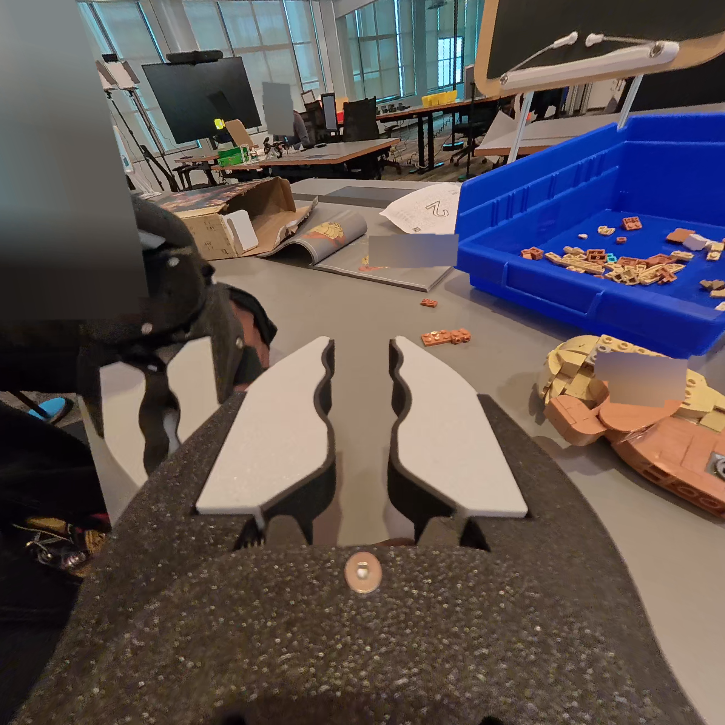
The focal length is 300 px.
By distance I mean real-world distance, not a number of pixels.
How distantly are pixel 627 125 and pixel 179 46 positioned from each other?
7.347m

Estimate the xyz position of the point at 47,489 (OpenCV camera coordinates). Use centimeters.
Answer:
(-19.9, 8.0, 19.2)

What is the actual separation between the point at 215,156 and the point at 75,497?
15.975ft

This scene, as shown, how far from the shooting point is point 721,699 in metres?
0.106

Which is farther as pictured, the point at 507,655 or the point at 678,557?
the point at 678,557

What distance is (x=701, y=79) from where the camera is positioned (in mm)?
1605

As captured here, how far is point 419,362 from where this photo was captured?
0.355 ft

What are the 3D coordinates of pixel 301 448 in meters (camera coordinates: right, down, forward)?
(-0.015, 0.021, 0.076)

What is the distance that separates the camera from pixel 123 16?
443.8cm

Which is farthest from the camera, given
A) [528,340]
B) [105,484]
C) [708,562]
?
[528,340]

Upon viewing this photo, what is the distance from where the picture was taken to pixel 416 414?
0.284ft

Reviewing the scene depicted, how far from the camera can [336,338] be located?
308 millimetres

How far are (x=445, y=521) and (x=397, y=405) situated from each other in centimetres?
4.7

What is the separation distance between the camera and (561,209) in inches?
14.34

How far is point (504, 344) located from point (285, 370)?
215mm

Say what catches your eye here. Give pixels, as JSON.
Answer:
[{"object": "partly built tan-and-brown lego model", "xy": [588, 408]}]

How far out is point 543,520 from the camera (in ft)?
0.201

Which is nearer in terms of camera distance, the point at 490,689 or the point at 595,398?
the point at 490,689
